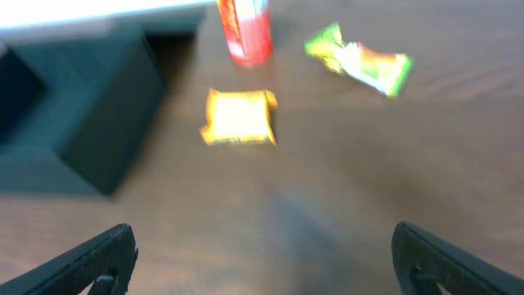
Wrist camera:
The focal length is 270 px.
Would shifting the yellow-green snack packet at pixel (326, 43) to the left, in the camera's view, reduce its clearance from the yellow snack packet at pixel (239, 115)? yes
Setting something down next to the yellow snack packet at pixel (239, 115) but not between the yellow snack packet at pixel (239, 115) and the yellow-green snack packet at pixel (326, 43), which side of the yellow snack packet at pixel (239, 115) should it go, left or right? left
